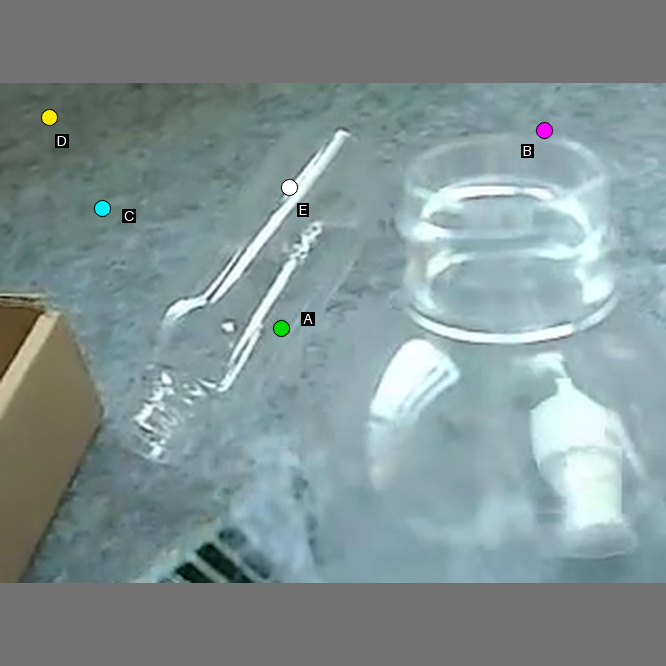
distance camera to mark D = 39.2 centimeters
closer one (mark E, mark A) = mark A
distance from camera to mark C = 34.3 centimeters
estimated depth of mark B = 33.4 centimeters
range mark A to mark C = 9.8 centimeters
